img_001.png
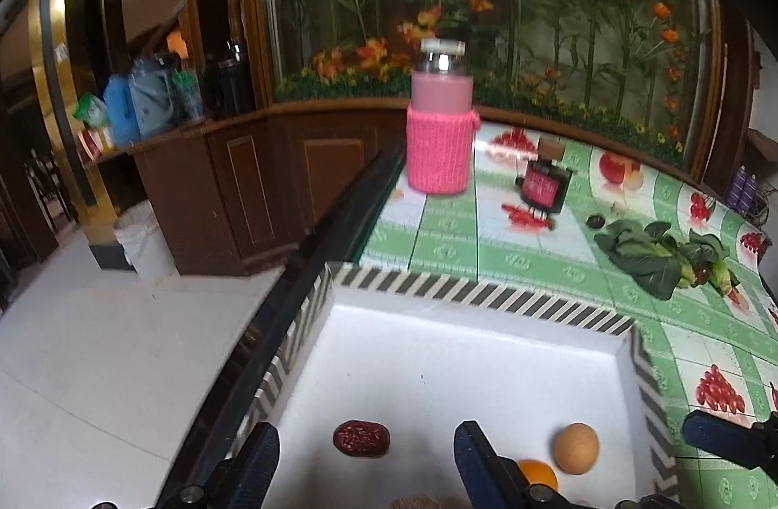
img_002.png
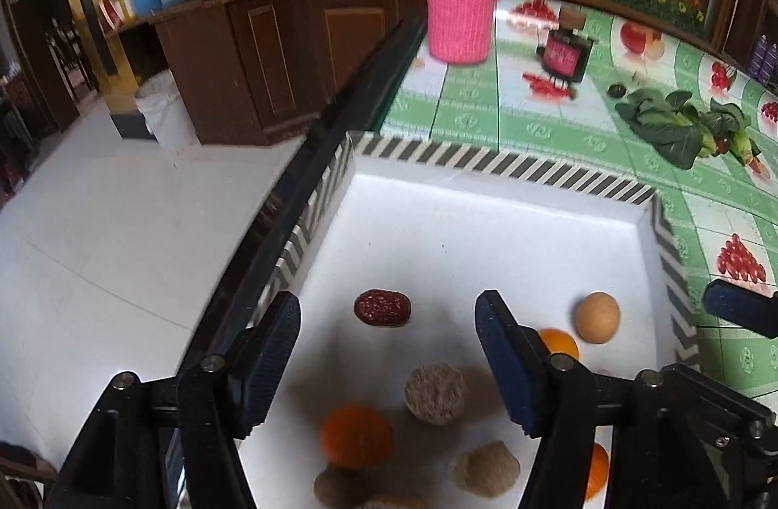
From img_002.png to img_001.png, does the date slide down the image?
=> Yes.
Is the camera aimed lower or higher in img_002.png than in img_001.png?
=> Lower.
